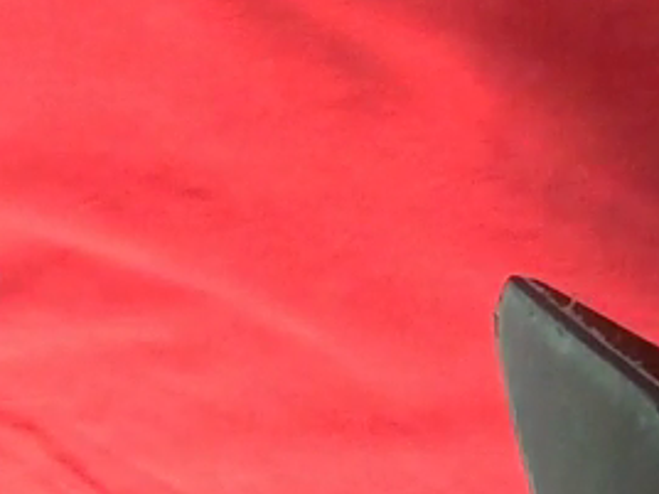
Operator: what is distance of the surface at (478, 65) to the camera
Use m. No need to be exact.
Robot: 0.16 m
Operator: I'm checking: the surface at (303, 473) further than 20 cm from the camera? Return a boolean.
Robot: true
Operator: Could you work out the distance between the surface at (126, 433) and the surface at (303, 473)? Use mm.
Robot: 64 mm
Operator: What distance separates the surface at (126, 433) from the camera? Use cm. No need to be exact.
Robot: 28 cm
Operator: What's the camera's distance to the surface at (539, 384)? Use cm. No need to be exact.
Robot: 13 cm
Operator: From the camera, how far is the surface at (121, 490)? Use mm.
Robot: 296 mm
